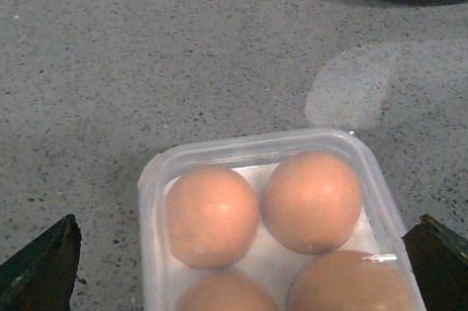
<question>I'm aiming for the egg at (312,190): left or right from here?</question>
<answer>right</answer>
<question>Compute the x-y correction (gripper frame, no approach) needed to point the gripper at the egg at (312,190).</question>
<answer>right by 33 millimeters / down by 24 millimeters</answer>
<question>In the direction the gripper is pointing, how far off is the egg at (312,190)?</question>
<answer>about 50 millimeters</answer>
